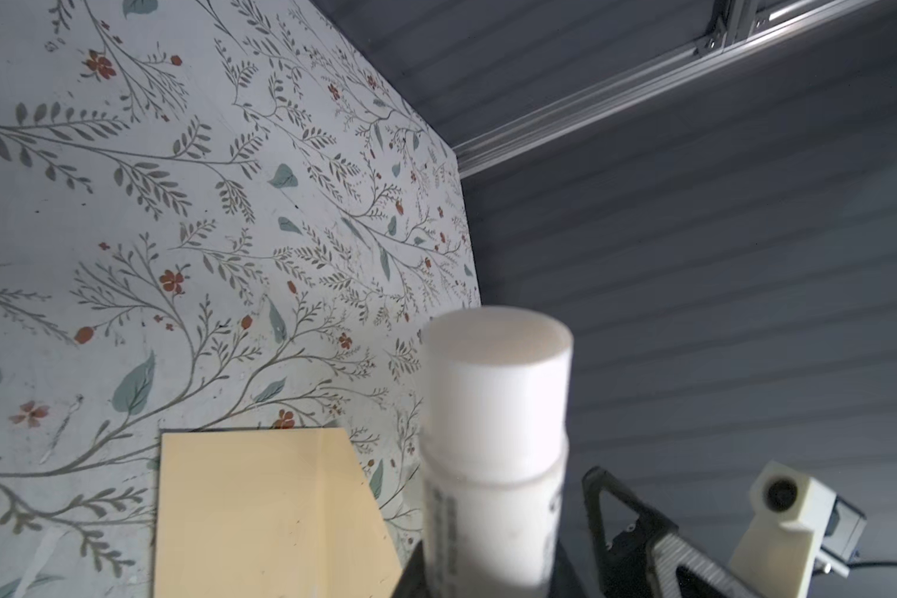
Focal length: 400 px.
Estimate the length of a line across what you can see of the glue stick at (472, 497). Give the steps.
Physical size: about 2.2 cm
Edge pixels: (424, 496), (560, 499)
Apparent size = sqrt((560 - 424)^2 + (499 - 496)^2) = 136 px
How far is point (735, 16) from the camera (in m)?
0.525
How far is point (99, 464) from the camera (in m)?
0.184
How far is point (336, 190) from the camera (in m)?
0.381
